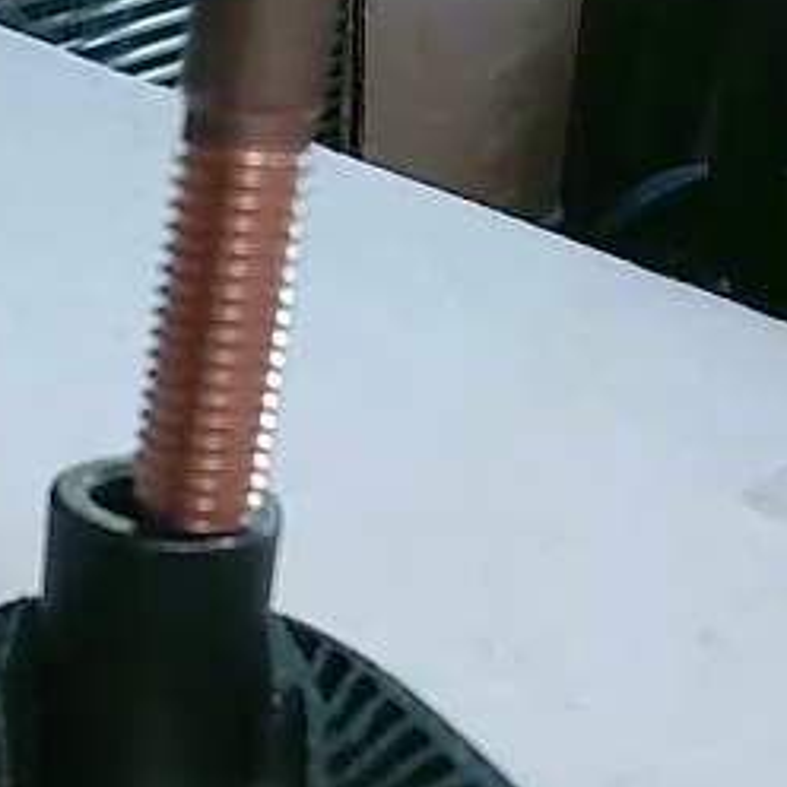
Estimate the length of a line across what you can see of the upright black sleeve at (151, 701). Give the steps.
Real size ≈ 2.2 cm
Endpoints: (17, 679), (270, 721)
Apparent size = √((270 − 17)² + (721 − 679)²) = 256 px
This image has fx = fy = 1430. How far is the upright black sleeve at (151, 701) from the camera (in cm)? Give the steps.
Depth = focal length × real size / apparent size = 1430 × 2.2 / 256 = 12.3 cm
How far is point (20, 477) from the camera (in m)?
0.358
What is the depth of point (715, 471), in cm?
39.0
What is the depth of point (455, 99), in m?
1.601
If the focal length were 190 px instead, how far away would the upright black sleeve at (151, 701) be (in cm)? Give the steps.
Depth = focal length × real size / apparent size = 190 × 2.2 / 256 = 1.6 cm
